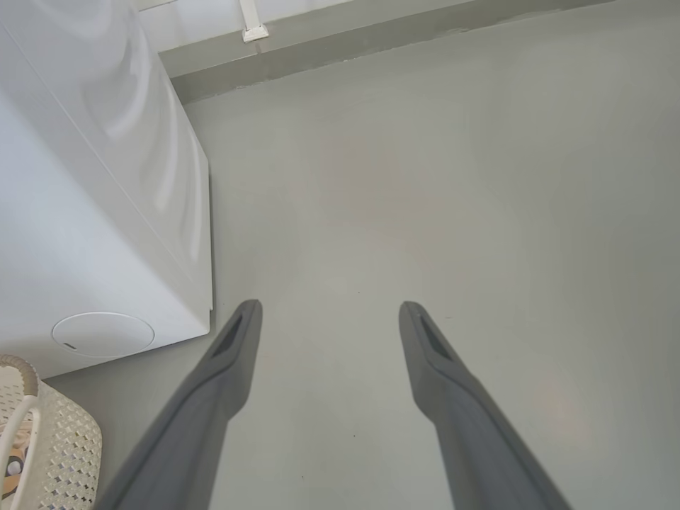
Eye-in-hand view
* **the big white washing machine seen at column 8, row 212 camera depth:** 23.8 centimeters.
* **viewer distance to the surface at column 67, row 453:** 30.9 centimeters.
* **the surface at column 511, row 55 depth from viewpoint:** 78.1 centimeters.
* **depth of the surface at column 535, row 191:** 52.4 centimeters.
